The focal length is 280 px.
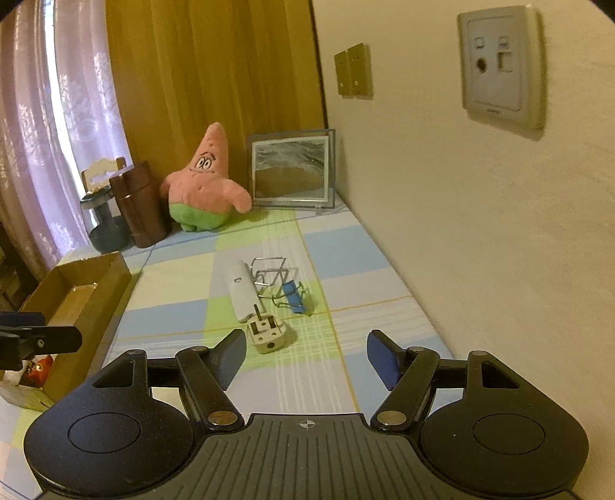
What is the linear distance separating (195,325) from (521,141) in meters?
0.426

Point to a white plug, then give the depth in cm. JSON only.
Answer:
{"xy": [266, 333], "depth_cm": 33.4}

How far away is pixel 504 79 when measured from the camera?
0.125 m

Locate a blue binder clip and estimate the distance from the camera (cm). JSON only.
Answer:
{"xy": [295, 299], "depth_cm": 36.9}

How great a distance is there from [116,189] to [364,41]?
59.5cm

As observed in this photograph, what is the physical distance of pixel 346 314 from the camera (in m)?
0.369

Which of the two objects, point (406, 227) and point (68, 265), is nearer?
point (406, 227)

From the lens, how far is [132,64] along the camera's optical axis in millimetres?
465

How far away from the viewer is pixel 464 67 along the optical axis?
15.8 centimetres

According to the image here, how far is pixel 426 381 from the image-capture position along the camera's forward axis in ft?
0.234

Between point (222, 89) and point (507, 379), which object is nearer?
point (507, 379)

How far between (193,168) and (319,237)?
0.323 metres

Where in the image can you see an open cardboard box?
(90, 287)

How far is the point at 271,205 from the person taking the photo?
666 millimetres

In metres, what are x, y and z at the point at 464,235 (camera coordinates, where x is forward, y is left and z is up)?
(0.239, -0.147, 0.028)

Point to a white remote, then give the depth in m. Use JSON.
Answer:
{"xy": [239, 289], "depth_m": 0.425}

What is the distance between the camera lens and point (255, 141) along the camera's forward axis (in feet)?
2.054

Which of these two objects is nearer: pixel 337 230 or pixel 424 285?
pixel 424 285

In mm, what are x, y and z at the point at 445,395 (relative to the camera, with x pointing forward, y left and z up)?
(223, -127, -118)

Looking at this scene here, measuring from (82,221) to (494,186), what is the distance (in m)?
1.991

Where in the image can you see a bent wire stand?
[269, 274]

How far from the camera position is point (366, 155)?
0.456 metres
